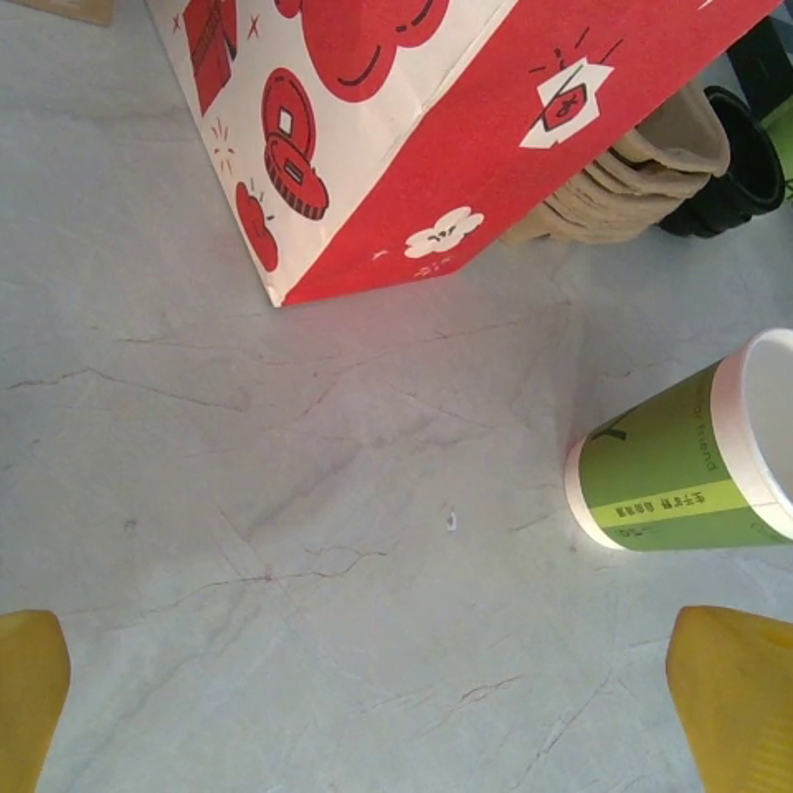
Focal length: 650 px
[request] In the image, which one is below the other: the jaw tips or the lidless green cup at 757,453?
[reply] the jaw tips
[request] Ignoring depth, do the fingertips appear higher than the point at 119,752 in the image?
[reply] yes
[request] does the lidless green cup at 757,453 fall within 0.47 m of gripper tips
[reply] yes
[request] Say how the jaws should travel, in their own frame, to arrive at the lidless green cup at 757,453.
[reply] right by 0.139 m / down by 0.044 m / forward by 0.126 m
